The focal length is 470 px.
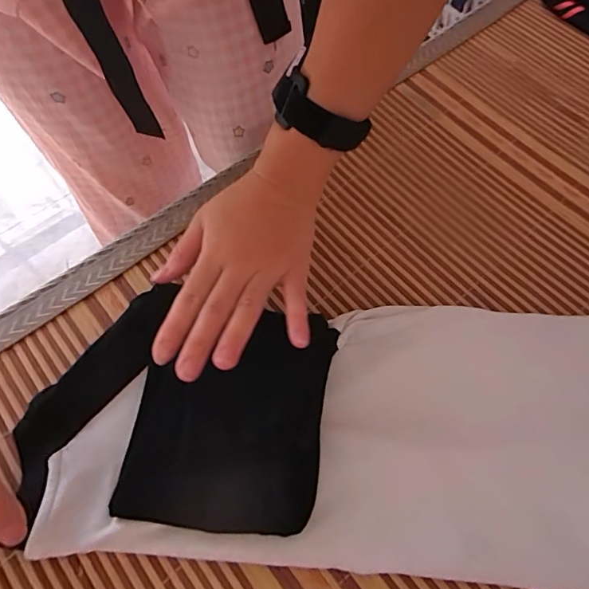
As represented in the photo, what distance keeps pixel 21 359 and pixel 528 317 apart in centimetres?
39.5

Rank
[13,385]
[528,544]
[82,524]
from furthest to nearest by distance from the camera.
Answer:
[13,385] → [82,524] → [528,544]

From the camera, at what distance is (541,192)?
1.383 ft

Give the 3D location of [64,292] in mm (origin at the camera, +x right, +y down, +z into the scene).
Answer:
(-187, -4, 411)

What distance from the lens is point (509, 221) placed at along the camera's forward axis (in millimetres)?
417

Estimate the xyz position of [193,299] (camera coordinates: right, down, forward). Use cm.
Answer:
(-6.3, 0.1, 31.2)

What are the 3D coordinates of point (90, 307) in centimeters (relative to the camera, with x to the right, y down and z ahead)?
(-16.3, 0.8, 40.4)

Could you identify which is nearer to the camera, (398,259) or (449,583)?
(449,583)

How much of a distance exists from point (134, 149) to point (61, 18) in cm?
15.5

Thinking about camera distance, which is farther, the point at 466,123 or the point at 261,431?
the point at 466,123

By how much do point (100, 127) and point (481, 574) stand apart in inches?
20.27

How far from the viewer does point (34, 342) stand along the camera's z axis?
1.295ft

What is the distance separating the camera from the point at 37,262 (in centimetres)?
101.8

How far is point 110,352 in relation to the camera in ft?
1.242

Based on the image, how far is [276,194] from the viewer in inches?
12.85

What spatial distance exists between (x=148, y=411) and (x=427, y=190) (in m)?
0.305

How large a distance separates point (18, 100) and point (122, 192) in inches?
5.81

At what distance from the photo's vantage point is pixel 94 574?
0.325m

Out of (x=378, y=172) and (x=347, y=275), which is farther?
(x=378, y=172)

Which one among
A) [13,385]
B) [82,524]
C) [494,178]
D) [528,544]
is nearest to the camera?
[528,544]

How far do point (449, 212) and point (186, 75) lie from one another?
298mm

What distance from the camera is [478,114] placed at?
0.473 m

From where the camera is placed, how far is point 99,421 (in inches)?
13.89
